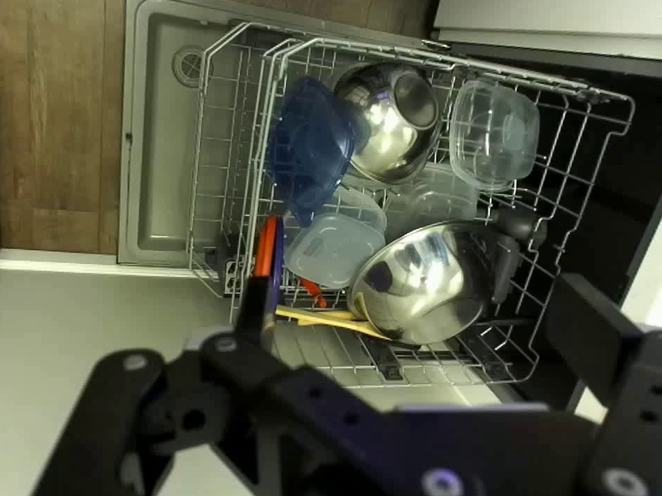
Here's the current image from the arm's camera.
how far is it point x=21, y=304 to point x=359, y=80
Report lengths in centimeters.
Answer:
84.1 cm or so.
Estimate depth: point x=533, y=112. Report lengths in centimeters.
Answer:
Somewhere near 86.3 cm.
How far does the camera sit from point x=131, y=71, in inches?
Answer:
40.3 in, roughly.
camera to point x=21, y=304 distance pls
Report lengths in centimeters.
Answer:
About 106.3 cm.
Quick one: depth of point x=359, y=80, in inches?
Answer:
Close to 30.0 in.
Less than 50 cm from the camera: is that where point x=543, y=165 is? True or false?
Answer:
False
